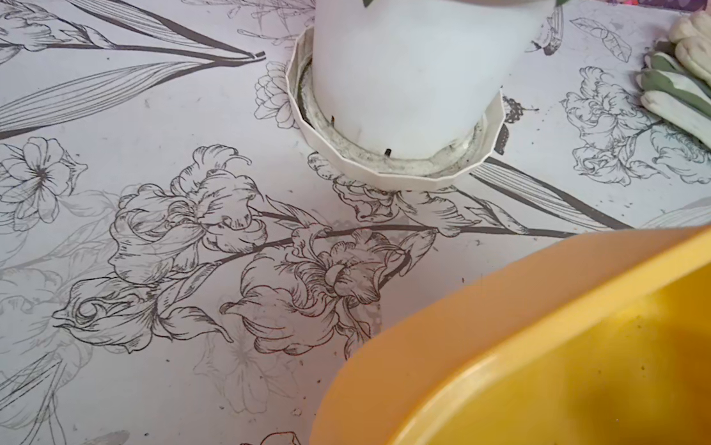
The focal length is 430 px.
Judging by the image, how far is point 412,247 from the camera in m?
0.285

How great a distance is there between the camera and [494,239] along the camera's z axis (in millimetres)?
299

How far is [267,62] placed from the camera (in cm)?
34.8

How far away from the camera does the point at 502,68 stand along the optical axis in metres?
0.259

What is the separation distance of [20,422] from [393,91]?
252 millimetres

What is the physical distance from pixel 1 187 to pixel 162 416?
168mm

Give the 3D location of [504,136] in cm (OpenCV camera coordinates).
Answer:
(12.0, -6.4, 35.1)

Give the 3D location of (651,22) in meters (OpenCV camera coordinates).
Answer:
(0.314, -0.198, 0.473)

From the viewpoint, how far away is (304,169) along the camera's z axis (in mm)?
301

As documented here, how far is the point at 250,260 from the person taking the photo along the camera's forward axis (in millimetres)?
261

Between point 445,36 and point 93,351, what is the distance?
0.237 m

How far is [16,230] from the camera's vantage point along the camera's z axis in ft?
0.809

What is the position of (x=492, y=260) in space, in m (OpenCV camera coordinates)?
(0.092, 0.024, 0.291)

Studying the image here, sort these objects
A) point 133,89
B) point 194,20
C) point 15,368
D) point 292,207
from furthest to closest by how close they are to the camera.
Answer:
point 194,20 > point 133,89 > point 292,207 > point 15,368

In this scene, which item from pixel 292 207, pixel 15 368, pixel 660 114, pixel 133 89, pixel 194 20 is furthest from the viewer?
pixel 660 114

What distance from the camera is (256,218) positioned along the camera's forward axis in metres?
0.276

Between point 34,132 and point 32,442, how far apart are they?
0.183m

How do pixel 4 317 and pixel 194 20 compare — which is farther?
pixel 194 20

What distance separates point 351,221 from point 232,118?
0.114 meters

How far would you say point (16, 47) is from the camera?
1.029 ft

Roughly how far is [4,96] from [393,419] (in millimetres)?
348

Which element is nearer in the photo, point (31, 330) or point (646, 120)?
point (31, 330)

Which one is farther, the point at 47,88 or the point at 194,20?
the point at 194,20
